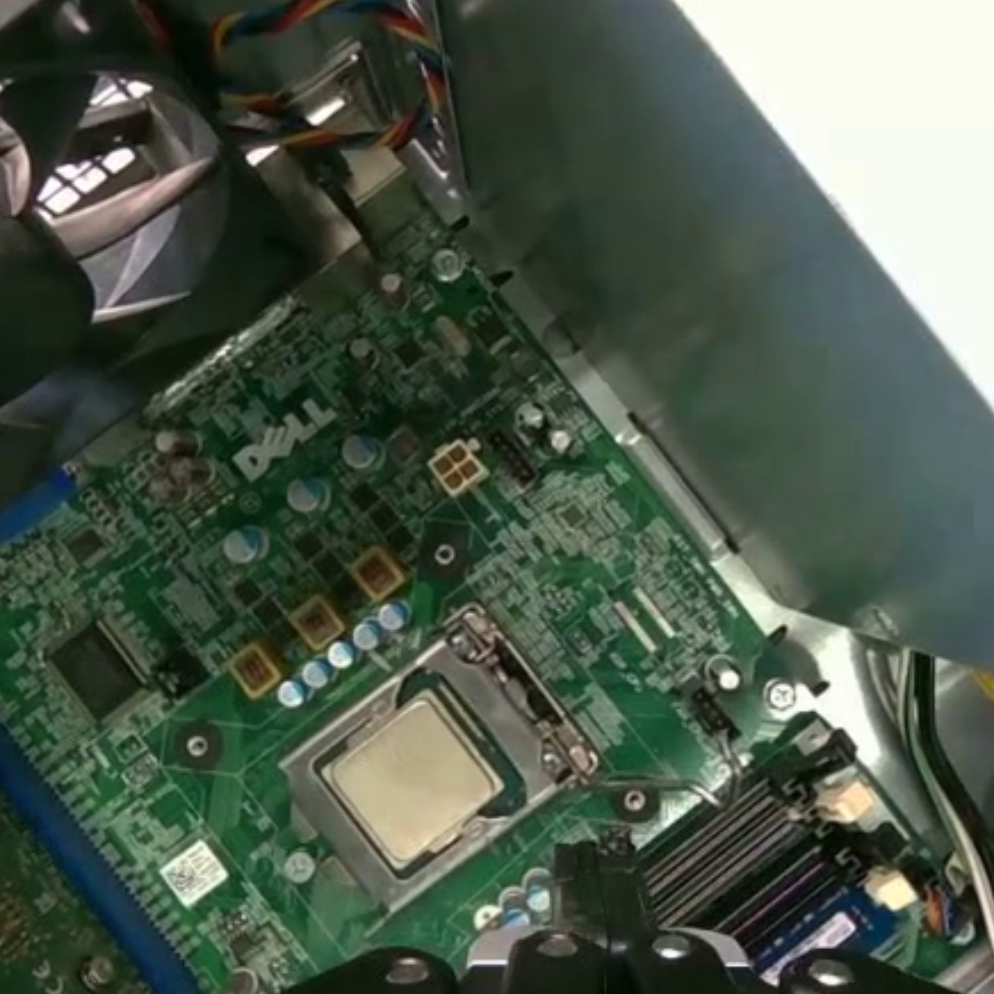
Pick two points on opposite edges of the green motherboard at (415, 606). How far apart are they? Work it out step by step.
Physical span ≈ 16.4 cm
Edge pixels: (71, 876), (621, 447)
Apparent span = √((621 - 71)² + (876 - 447)²) = 698 px
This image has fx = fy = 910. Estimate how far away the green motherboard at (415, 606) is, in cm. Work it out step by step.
Distance from the camera = focal length × physical span / apparent span = 910 × 16.4 / 698 = 21.4 cm
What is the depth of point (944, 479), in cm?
9.8
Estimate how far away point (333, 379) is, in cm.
22.1
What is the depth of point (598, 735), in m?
0.22
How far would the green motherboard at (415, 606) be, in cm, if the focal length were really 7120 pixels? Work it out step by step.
Distance from the camera = focal length × physical span / apparent span = 7120 × 16.4 / 698 = 167.3 cm
